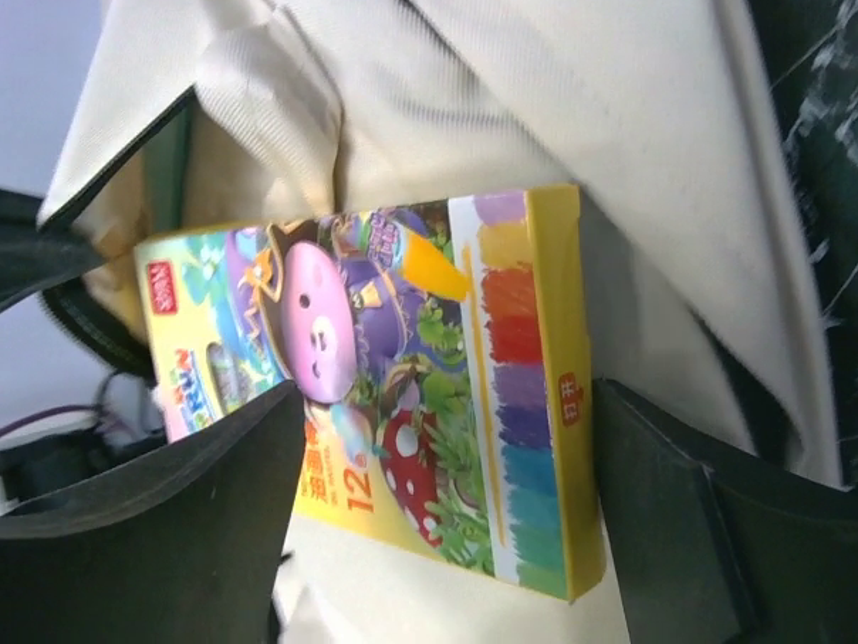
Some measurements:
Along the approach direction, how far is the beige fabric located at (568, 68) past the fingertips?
1.6 inches.
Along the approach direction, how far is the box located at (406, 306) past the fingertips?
0.3 inches.
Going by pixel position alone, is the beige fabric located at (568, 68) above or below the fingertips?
In the picture, the beige fabric located at (568, 68) is above the fingertips.
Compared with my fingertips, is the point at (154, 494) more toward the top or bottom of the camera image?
The point at (154, 494) is closer to the bottom edge than the fingertips.
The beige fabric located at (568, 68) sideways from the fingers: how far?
It's 1.3 inches to the right.
